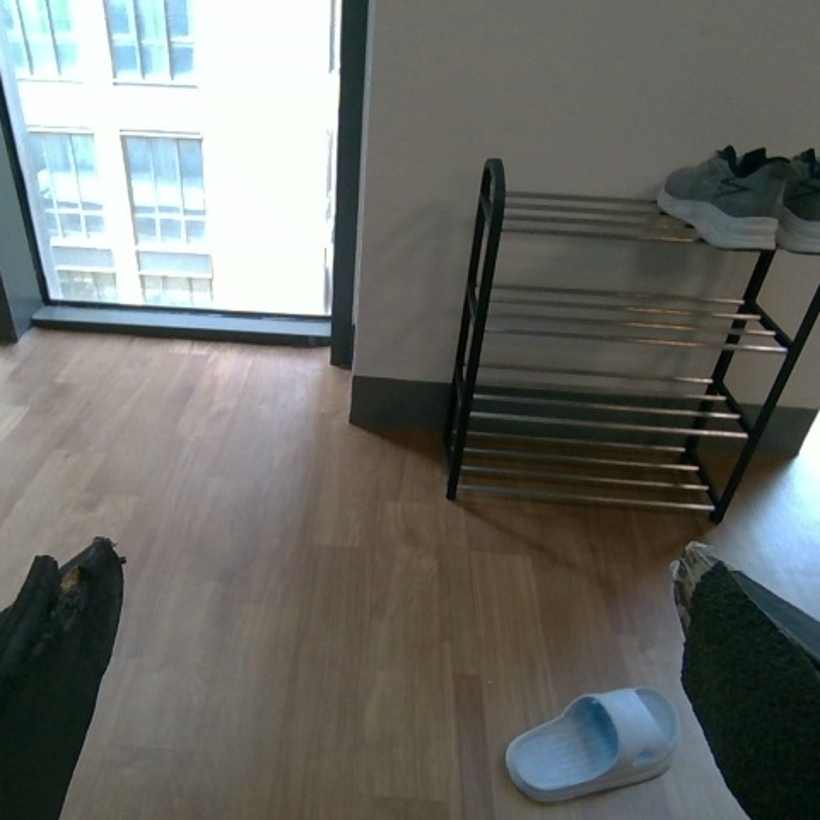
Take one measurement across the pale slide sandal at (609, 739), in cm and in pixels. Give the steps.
Actual span ~ 20.5 cm
Endpoints: (508, 763), (679, 723)
Span in pixels = sqrt((679 - 508)**2 + (763 - 723)**2) = 176 px
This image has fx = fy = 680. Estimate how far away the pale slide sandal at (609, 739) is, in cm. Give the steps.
Distance = focal length * actual span / span in pixels = 680 * 20.5 / 176 = 79.2 cm
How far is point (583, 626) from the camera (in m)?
0.927
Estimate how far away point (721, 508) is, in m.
1.089
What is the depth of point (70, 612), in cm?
8.3
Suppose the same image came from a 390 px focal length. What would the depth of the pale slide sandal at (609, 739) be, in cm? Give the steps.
Distance = focal length * actual span / span in pixels = 390 * 20.5 / 176 = 45.4 cm
